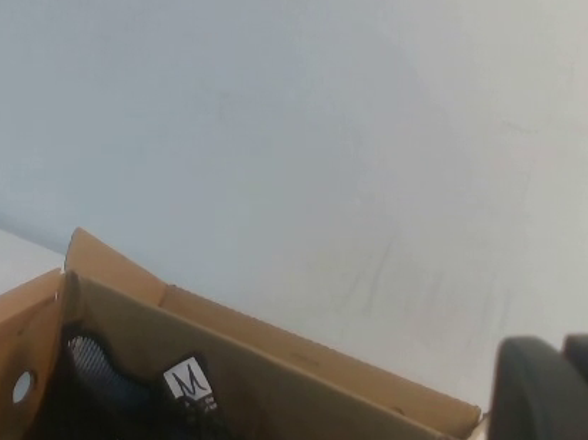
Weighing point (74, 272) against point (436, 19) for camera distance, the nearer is point (74, 272).
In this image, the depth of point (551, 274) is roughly 30.4 inches.
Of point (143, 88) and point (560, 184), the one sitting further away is point (143, 88).
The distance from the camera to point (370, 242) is 32.5 inches.
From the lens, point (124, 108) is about 34.8 inches away.
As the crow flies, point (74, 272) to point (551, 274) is 16.2 inches.
